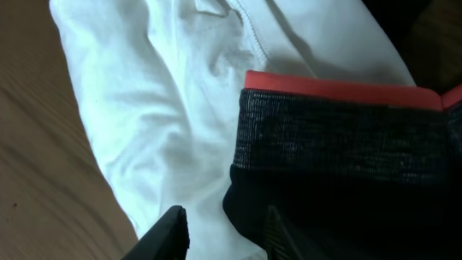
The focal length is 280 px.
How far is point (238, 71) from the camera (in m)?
0.162
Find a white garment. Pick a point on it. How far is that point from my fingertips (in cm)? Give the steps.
Where the fingertips would meet: pixel (223, 219), depth ≈ 9.5 cm
White garment: pixel (168, 28), depth ≈ 17.0 cm
Ahead = object depth − fingertip depth = 17.0 − 9.5 = 7.5 cm
Right of the fingertips ≈ -3.5 cm
Down from the fingertips ≈ -9.1 cm
Straight-line distance = √(ahead² + right² + down²) = √(7.5² + (-3.5)² + (-9.1)²) = 12.3 cm
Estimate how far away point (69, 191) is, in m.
0.317
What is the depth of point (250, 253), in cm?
15.0
